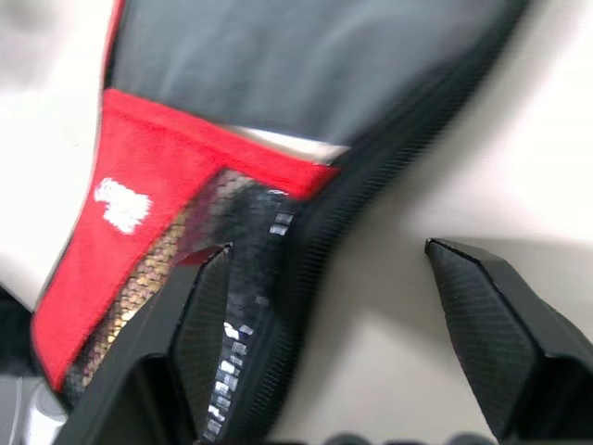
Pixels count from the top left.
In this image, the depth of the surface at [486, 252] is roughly 3 inches.
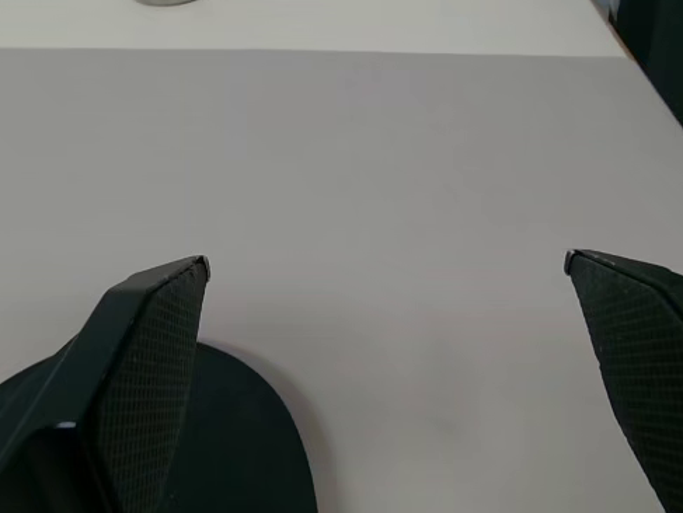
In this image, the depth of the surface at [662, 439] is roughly 3 inches.
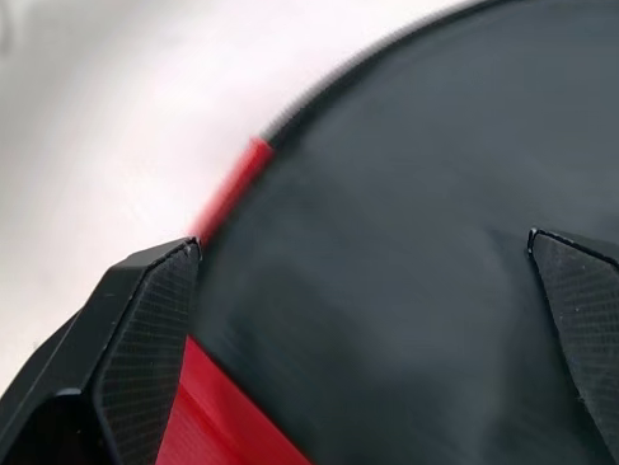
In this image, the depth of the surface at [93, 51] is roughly 8 inches.
